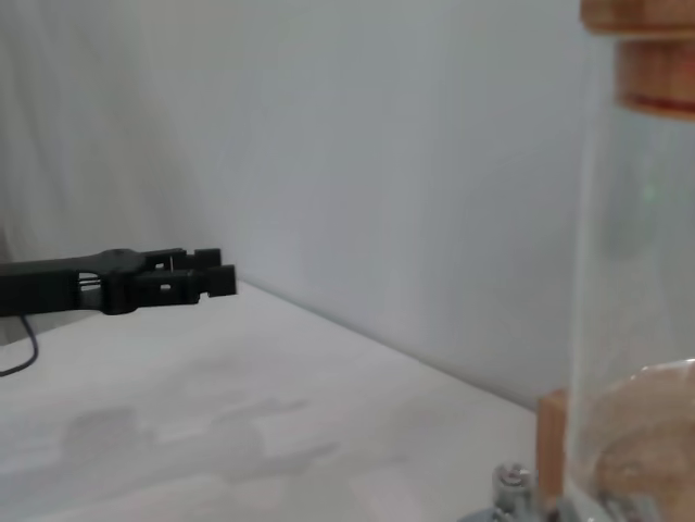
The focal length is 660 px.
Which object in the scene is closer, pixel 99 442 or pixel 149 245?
pixel 99 442

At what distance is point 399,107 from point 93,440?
360mm

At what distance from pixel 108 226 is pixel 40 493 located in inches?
26.25

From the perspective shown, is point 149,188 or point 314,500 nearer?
point 314,500

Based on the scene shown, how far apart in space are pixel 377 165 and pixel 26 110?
2.873ft

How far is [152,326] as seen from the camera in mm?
715

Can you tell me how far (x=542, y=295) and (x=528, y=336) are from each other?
0.04m

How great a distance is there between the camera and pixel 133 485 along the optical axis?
0.47 meters

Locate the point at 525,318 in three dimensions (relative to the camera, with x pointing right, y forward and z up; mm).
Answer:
(131, 508, -43)

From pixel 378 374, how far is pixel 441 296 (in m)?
0.09

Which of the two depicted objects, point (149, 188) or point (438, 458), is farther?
point (149, 188)

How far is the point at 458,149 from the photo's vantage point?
505 millimetres

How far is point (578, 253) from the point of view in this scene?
45.4 cm

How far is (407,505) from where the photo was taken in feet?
1.41

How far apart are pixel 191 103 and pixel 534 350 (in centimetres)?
48.9

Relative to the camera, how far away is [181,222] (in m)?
0.88

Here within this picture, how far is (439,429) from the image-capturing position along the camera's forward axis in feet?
1.67

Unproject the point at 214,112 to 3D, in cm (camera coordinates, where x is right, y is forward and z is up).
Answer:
(-15.8, 74.0, 16.8)

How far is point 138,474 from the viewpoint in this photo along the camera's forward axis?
47.8 centimetres

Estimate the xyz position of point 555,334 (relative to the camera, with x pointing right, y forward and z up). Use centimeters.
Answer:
(14.9, 49.1, -5.3)

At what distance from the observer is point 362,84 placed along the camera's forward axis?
0.56m
